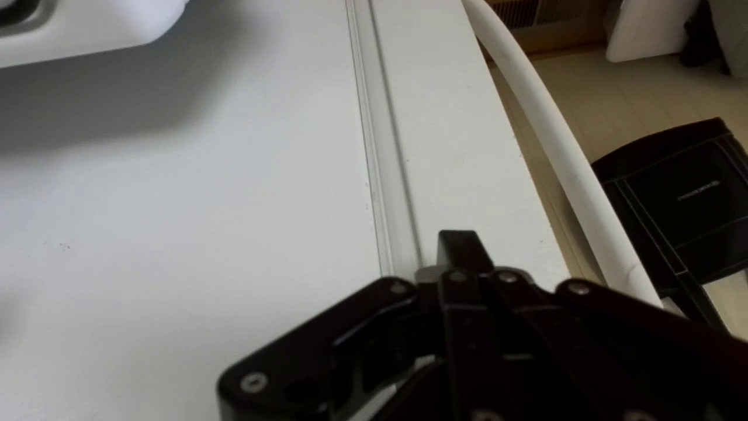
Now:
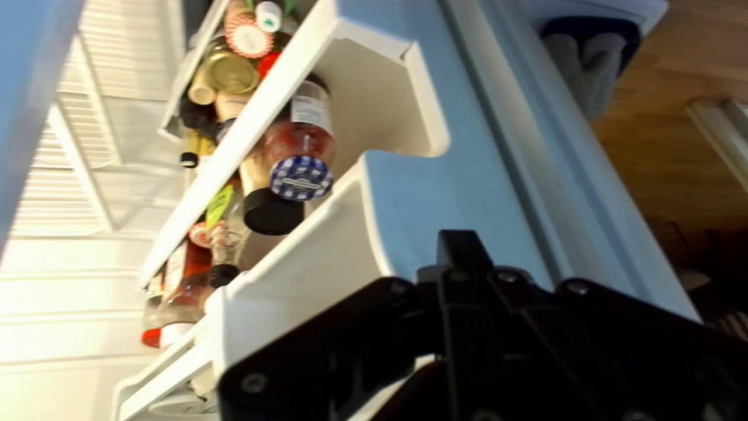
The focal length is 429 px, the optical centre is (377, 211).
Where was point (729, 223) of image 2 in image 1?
out of view
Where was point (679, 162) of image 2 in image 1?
out of view
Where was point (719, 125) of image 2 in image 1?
out of view
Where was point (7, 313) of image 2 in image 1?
hidden
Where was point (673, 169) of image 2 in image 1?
out of view
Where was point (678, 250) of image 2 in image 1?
out of view
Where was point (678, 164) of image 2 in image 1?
out of view
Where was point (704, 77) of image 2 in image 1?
out of view
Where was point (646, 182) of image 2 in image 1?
out of view
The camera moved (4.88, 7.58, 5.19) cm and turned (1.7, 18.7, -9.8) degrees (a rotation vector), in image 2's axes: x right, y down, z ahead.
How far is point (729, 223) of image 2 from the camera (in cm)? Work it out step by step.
Same point in image 1: out of view, so can't triangulate
Estimated depth ≈ 279.7 cm
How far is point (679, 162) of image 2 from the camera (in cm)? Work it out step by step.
Same point in image 1: out of view, so can't triangulate
Estimated depth ≈ 208.8 cm
